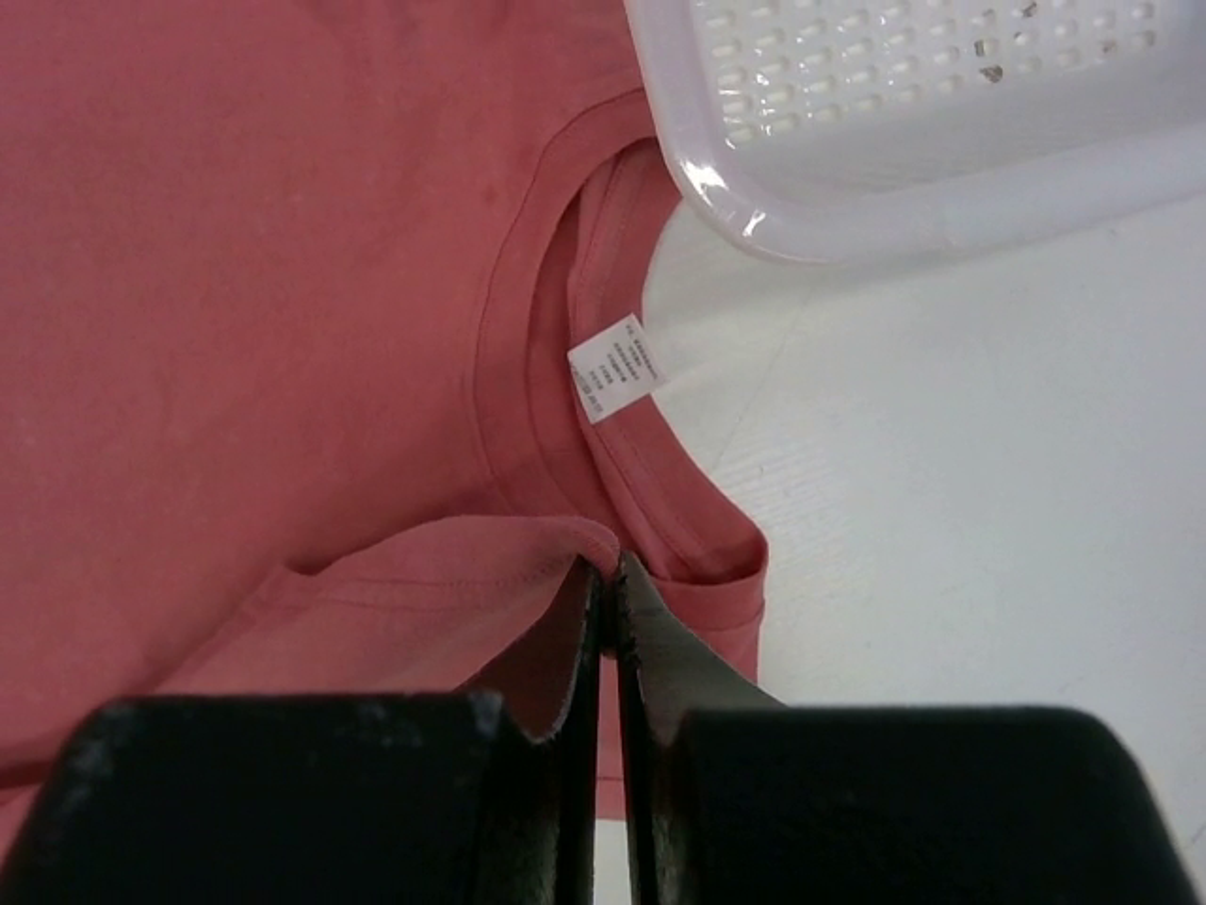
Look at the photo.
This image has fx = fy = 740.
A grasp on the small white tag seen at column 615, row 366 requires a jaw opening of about 3.0 centimeters.
